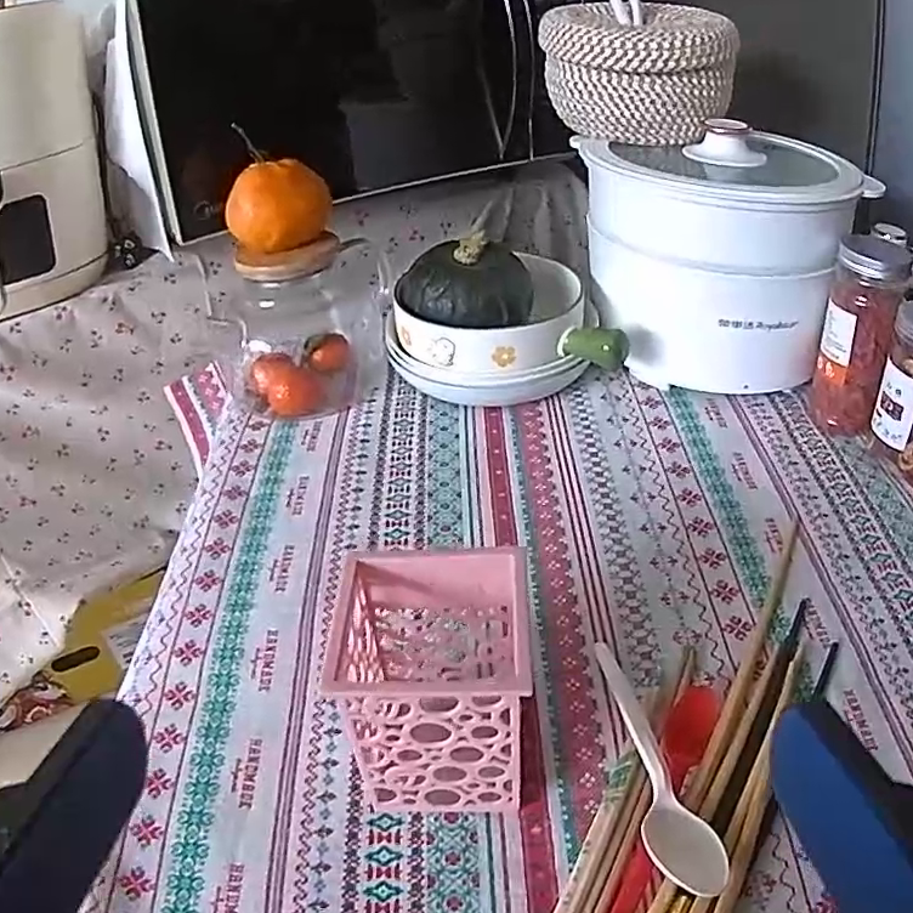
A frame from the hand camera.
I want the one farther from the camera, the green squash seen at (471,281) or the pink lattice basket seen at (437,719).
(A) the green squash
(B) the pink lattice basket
A
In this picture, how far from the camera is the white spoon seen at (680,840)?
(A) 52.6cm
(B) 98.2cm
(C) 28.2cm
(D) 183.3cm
C
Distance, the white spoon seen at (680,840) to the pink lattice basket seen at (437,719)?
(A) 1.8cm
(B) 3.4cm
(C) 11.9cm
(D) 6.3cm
C
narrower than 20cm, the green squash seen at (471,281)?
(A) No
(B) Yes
B
